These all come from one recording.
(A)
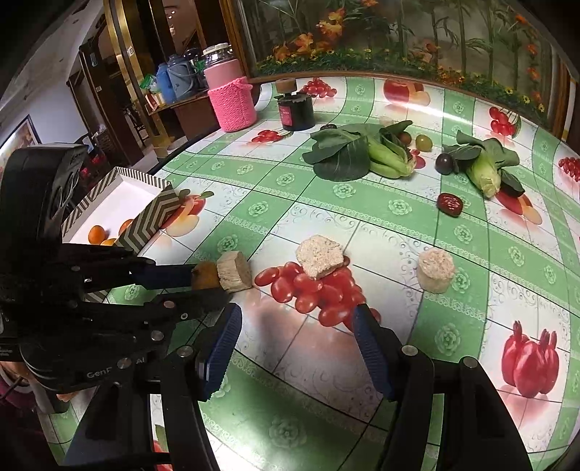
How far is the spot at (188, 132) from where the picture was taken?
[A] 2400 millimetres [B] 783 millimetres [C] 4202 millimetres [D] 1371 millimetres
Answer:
[D] 1371 millimetres
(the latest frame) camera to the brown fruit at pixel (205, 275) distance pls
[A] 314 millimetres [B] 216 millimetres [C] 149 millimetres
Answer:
[C] 149 millimetres
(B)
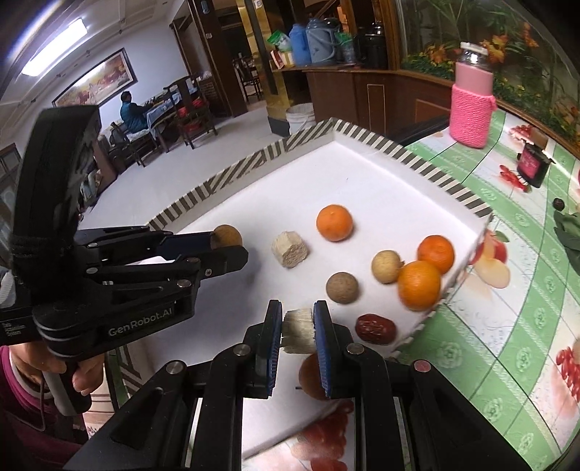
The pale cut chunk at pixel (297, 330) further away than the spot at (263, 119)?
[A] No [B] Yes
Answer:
[A] No
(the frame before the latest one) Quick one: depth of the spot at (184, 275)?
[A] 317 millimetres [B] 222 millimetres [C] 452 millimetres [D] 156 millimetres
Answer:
[D] 156 millimetres
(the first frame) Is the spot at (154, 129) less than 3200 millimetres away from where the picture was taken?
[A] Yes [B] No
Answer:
[A] Yes
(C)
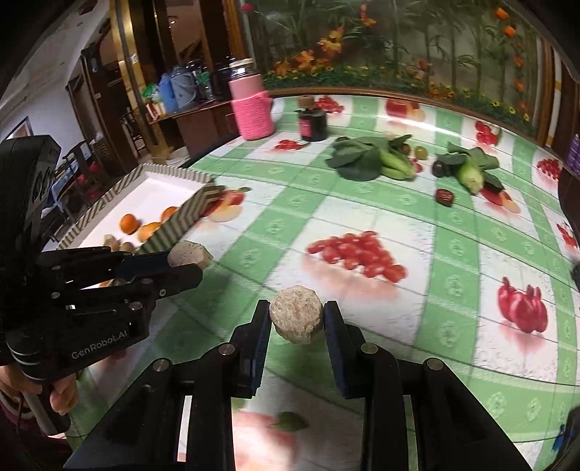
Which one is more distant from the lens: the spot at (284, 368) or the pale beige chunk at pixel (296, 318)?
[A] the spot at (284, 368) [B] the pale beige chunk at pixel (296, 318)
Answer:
[A] the spot at (284, 368)
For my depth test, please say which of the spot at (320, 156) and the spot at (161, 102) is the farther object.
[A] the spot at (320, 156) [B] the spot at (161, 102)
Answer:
[B] the spot at (161, 102)
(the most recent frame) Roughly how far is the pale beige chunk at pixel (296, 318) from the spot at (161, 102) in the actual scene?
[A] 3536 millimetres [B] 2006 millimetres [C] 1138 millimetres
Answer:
[B] 2006 millimetres
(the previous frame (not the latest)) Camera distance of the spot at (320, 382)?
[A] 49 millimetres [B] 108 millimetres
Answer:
[B] 108 millimetres
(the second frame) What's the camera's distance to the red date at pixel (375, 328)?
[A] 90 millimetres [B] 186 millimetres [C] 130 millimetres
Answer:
[C] 130 millimetres
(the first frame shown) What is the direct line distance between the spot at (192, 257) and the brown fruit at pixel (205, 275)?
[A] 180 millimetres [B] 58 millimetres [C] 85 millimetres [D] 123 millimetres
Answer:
[B] 58 millimetres
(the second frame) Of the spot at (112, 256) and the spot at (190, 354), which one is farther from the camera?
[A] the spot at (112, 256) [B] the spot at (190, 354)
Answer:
[B] the spot at (190, 354)
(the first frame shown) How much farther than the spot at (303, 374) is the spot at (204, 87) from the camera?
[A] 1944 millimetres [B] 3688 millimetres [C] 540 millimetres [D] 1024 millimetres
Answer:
[D] 1024 millimetres
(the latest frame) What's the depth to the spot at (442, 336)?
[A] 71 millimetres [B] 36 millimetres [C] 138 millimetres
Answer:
[C] 138 millimetres
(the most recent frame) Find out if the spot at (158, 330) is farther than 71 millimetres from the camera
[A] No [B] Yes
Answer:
[B] Yes
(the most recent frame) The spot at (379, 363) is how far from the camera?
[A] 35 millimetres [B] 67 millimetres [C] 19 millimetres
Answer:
[B] 67 millimetres
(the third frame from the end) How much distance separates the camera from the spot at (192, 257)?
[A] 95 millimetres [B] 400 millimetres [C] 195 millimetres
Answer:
[C] 195 millimetres
